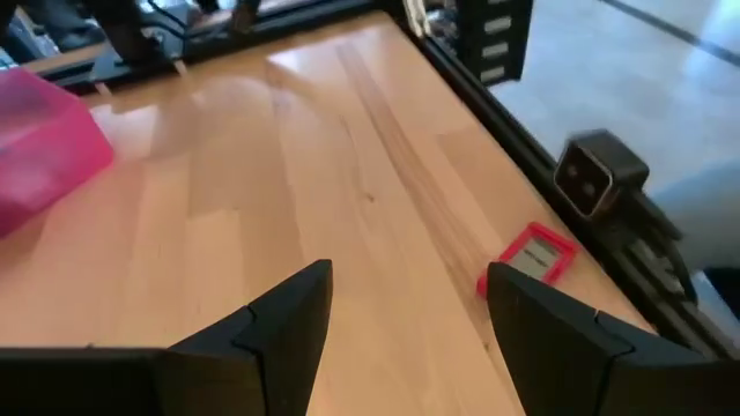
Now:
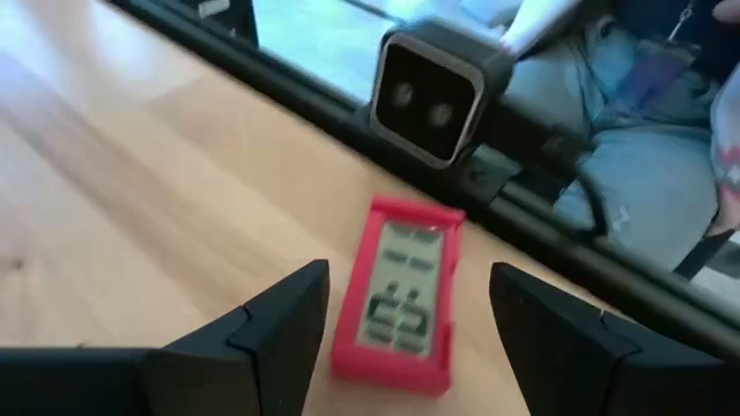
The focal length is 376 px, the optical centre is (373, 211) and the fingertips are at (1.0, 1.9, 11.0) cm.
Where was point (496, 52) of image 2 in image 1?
[634, 164]
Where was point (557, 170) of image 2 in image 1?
[657, 246]
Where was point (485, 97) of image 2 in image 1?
[618, 188]
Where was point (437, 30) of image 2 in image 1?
[602, 142]
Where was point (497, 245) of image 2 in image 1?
[602, 277]
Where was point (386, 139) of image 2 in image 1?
[558, 191]
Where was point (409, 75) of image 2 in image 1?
[577, 162]
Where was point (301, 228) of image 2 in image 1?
[488, 222]
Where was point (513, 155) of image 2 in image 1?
[632, 227]
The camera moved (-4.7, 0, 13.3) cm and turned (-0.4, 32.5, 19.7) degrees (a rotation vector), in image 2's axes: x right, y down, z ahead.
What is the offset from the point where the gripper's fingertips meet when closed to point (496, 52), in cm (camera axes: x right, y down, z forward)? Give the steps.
Match in image 1: (634, 164)
Lens distortion: small
With the camera's turn undone = (634, 164) rotated by (0.4, -32.5, -19.7) degrees = (367, 131)
Shift in x = 367 - 496 = -129 px
Pixels from centre = 367 - 373 = -6 px
Depth = (focal length · move right - pixels from centre · move ahead) / shift = (376 · (-4.7) - (-6) · 13.3) / (-129) = (-1767.2 - (-79.8)) / (-129) = -1687.4 / (-129) = 13.1 cm
Right of the camera = (x - centre x) · depth / focal length = (496 - 373) · 13.1 / 376 = 4.3 cm
Down from the camera = (y - centre y) · depth / focal length = (52 - 211) · 13.1 / 376 = -5.5 cm
Offset = (right, down, depth) - fingertips = (4.3, -5.5, 13.1) - (1.0, 1.9, 11.0) = (3.3, -7.4, 2.1) cm
Would the fingertips close on that exact spot? no
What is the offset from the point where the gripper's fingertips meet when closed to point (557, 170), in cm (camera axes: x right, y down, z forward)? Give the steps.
Match in image 1: (657, 246)
Lens distortion: small
With the camera's turn undone = (657, 246) rotated by (0.4, -32.5, -19.7) degrees = (402, 191)
Shift in x = 402 - 557 = -155 px
Pixels from centre = 402 - 373 = 29 px
Depth = (focal length · move right - pixels from centre · move ahead) / shift = (376 · (-4.7) - 29 · 13.3) / (-155) = (-1767.2 - 385.7) / (-155) = -2152.9 / (-155) = 13.9 cm
Right of the camera = (x - centre x) · depth / focal length = (557 - 373) · 13.9 / 376 = 6.8 cm
Down from the camera = (y - centre y) · depth / focal length = (170 - 211) · 13.9 / 376 = -1.5 cm
Offset = (right, down, depth) - fingertips = (6.8, -1.5, 13.9) - (1.0, 1.9, 11.0) = (5.8, -3.4, 2.9) cm
Would the fingertips close on that exact spot? no
